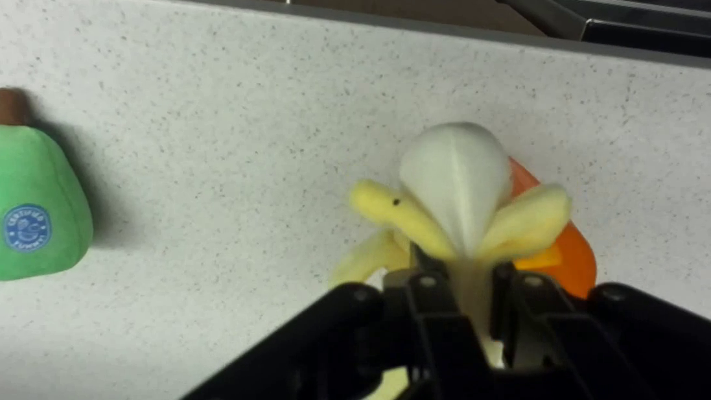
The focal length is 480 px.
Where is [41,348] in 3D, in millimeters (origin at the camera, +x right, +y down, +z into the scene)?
(-243, 115, 370)

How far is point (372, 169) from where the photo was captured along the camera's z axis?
0.272 meters

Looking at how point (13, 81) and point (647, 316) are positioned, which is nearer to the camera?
point (647, 316)

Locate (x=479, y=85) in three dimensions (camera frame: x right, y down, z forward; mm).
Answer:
(64, -58, 243)

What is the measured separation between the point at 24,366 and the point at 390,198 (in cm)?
37.6

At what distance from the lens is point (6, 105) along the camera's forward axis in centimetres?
24.7

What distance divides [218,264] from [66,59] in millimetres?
147

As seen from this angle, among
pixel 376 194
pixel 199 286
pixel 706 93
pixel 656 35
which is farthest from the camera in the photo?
pixel 199 286

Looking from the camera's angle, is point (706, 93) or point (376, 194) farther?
point (706, 93)

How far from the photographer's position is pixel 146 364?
0.379 m

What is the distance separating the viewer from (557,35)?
1.048 feet

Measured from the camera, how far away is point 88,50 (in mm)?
241

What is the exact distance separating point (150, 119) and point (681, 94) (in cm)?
27.9

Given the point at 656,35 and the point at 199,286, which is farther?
the point at 199,286

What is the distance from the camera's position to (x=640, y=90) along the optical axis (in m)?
0.242

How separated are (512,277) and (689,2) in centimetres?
44.1

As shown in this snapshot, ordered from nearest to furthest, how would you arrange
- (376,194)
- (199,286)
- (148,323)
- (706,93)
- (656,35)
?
(376,194) → (706,93) → (656,35) → (199,286) → (148,323)

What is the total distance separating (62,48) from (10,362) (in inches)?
10.99

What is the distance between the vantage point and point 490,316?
5.73 inches

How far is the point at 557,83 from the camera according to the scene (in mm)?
241

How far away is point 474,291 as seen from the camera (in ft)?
0.480

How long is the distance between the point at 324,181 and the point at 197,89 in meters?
0.085

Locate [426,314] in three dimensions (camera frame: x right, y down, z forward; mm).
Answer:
(16, 25, 105)
